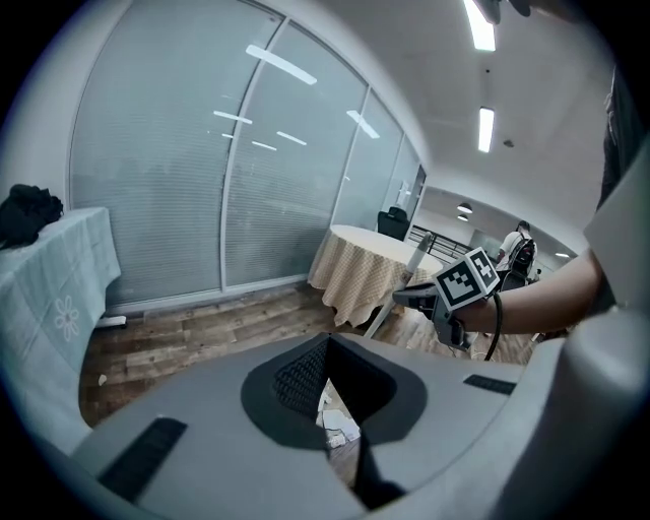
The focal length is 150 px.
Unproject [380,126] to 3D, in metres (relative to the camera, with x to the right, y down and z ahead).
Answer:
(0.650, -1.642, 1.510)

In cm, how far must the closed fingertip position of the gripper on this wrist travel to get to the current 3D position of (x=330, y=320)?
128.3

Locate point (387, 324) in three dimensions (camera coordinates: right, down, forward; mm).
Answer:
(590, 664, 1400)

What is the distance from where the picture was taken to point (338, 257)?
1012 mm

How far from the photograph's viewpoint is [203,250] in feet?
3.066

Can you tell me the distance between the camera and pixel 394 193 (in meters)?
2.456

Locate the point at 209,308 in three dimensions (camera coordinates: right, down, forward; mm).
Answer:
(-940, 401, 1011)

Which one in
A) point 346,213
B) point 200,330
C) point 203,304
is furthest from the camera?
point 346,213

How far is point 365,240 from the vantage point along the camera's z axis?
1.113 m

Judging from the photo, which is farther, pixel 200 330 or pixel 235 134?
pixel 200 330

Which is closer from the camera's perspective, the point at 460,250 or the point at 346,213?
the point at 346,213

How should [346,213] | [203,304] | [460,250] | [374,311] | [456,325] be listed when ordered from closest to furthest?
1. [456,325]
2. [203,304]
3. [374,311]
4. [346,213]
5. [460,250]

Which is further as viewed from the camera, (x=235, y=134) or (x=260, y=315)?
(x=260, y=315)

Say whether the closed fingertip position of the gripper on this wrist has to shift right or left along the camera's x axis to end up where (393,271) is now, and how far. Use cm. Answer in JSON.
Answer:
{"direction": "right", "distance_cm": 36.5}

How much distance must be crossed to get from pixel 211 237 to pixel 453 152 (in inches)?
198.44

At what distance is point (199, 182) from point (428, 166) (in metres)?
4.311

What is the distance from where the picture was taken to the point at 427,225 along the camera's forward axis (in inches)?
176.18

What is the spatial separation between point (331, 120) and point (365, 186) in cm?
90.8

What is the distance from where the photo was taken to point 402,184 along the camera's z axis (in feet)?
8.305

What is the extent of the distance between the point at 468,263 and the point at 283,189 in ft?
4.159

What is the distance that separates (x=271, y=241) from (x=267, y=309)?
591 millimetres

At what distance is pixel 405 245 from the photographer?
143.9 centimetres

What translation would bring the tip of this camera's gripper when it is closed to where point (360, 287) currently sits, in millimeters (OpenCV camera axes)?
(189, 132, 816)

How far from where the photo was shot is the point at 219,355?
720mm

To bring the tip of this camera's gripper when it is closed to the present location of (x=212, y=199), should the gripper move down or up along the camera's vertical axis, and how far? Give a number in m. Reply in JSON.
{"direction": "up", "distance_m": 0.441}

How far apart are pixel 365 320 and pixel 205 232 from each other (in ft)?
4.055

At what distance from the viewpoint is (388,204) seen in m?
2.477
